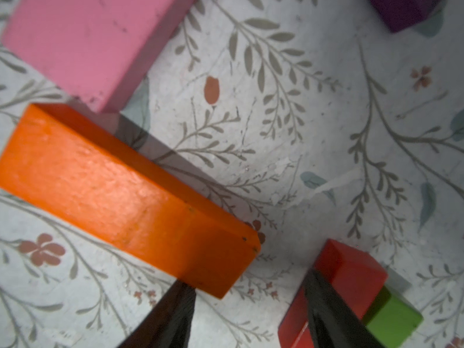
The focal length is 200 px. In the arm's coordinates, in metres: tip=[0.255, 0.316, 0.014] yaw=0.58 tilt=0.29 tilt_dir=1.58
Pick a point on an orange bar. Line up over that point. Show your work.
Orange bar: pixel (65, 166)
Going straight down, the gripper lands at: (253, 271)
Gap right in the image ≈ -0.063 m
Gap up in the image ≈ 0.057 m
Image right, in the arm's axes = (cos(yaw), sin(yaw)) = (cos(0.58), sin(0.58)) = (0.836, 0.548)
Image up, in the arm's axes = (-sin(yaw), cos(yaw)) = (-0.548, 0.836)
Move = gap right × image right + gap up × image up = -0.063 × (0.836, 0.548) + 0.057 × (-0.548, 0.836) = (-0.084, 0.013) m
New position = tip + move = (0.255, 0.316) + (-0.084, 0.013) = (0.171, 0.329) m
Distance to move = √((-0.084)² + 0.013²) = 0.085 m
Lined up to begin with (within 0.02 m)? 0.085 ≥ 0.02, so no
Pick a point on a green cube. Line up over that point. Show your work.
Green cube: pixel (392, 319)
Going straight down, the gripper lands at: (253, 271)
Gap right in the image ≈ 0.072 m
Gap up in the image ≈ -0.023 m
Image right, in the arm's axes = (cos(yaw), sin(yaw)) = (cos(0.58), sin(0.58)) = (0.836, 0.548)
Image up, in the arm's axes = (-sin(yaw), cos(yaw)) = (-0.548, 0.836)
Move = gap right × image right + gap up × image up = 0.072 × (0.836, 0.548) + (-0.023) × (-0.548, 0.836) = (0.073, 0.020) m
New position = tip + move = (0.255, 0.316) + (0.073, 0.020) = (0.328, 0.336) m
Distance to move = √(0.073² + 0.020²) = 0.076 m
Lined up to begin with (within 0.02 m)? 0.076 ≥ 0.02, so no
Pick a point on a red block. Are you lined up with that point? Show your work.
Red block: pixel (355, 273)
Going straight down, the gripper lands at: (253, 271)
Gap right in the image ≈ 0.047 m
Gap up in the image ≈ 0.005 m
Image right, in the arm's axes = (cos(yaw), sin(yaw)) = (cos(0.58), sin(0.58)) = (0.836, 0.548)
Image up, in the arm's axes = (-sin(yaw), cos(yaw)) = (-0.548, 0.836)
Move = gap right × image right + gap up × image up = 0.047 × (0.836, 0.548) + 0.005 × (-0.548, 0.836) = (0.037, 0.030) m
New position = tip + move = (0.255, 0.316) + (0.037, 0.030) = (0.292, 0.346) m
Distance to move = √(0.037² + 0.030²) = 0.048 m
Lined up (within 0.02 m)? 0.048 ≥ 0.02, so no
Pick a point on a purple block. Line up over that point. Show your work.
Purple block: pixel (404, 11)
Going straight down, the gripper lands at: (253, 271)
Gap right in the image ≈ 0.052 m
Gap up in the image ≈ 0.107 m
Image right, in the arm's axes = (cos(yaw), sin(yaw)) = (cos(0.58), sin(0.58)) = (0.836, 0.548)
Image up, in the arm's axes = (-sin(yaw), cos(yaw)) = (-0.548, 0.836)
Move = gap right × image right + gap up × image up = 0.052 × (0.836, 0.548) + 0.107 × (-0.548, 0.836) = (-0.015, 0.118) m
New position = tip + move = (0.255, 0.316) + (-0.015, 0.118) = (0.240, 0.434) m
Distance to move = √((-0.015)² + 0.118²) = 0.119 m
Lined up to begin with (within 0.02 m)? 0.119 ≥ 0.02, so no
